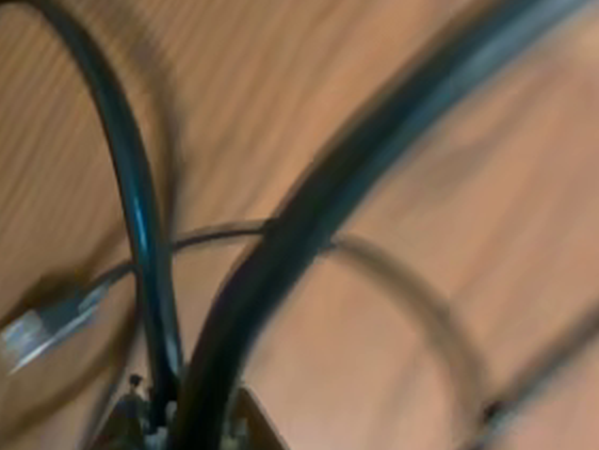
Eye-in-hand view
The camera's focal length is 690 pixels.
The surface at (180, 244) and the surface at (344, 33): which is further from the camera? The surface at (344, 33) is the farther one.
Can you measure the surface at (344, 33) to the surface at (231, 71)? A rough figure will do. About 6 cm.
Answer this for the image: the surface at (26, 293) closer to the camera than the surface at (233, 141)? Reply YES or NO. YES
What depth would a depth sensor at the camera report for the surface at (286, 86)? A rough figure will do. It's about 28 cm away.
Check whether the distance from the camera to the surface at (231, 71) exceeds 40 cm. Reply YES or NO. NO
